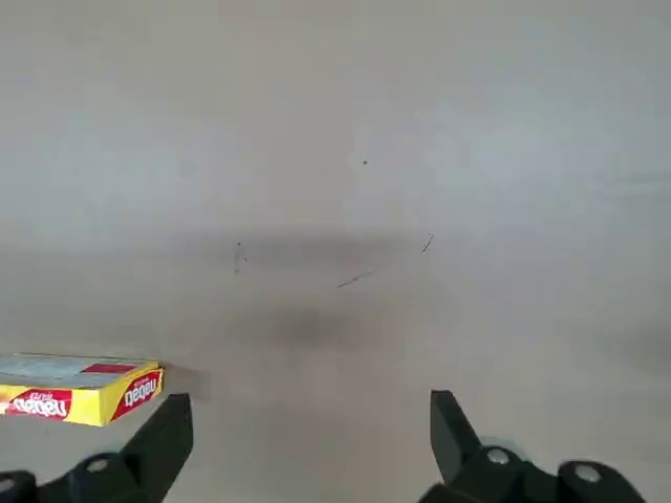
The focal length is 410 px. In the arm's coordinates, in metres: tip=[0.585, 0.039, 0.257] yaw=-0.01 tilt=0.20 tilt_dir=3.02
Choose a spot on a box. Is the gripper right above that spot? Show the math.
Box: pixel (80, 390)
Where the gripper would land: (378, 285)
Error right in the image: about -0.273 m
Error up in the image: about -0.094 m
Image right, in the arm's axes = (cos(yaw), sin(yaw)) = (cos(-0.01), sin(-0.01)) = (1.000, -0.010)
Image up, in the arm's axes = (-sin(yaw), cos(yaw)) = (0.010, 1.000)
Move = error right * image right + error up * image up = -0.273 * (1.000, -0.010) + (-0.094) * (0.010, 1.000) = (-0.274, -0.091) m
New position = tip + move = (0.585, 0.039) + (-0.274, -0.091) = (0.311, -0.052) m
Distance to move = sqrt((-0.274)^2 + (-0.091)^2) = 0.289 m
Lined up (within 0.02 m)? 0.289 >= 0.02, so no
